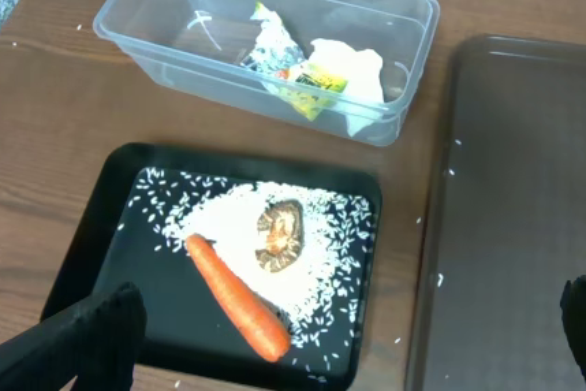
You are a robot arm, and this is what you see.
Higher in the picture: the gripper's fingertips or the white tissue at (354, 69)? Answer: The white tissue at (354, 69)
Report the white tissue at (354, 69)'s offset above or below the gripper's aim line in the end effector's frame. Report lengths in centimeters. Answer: Down: 6.2 cm
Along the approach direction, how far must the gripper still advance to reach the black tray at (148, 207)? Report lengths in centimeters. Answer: About 29.7 cm
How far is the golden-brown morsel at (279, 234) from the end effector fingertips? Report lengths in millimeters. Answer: About 318 mm
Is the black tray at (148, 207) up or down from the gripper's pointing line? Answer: Down
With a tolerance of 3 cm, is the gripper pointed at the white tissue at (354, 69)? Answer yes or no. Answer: No
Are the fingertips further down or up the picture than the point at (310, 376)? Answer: Up
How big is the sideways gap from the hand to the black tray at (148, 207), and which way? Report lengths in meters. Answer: Left: 0.205 m
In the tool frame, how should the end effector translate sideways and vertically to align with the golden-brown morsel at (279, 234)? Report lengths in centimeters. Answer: Left: 6.8 cm, down: 17.8 cm
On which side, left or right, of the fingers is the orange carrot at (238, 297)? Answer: Left
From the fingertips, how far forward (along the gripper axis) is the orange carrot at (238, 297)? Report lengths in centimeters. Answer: About 21.1 cm
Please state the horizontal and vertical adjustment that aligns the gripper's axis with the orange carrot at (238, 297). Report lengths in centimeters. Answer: Left: 9.9 cm, down: 21.1 cm
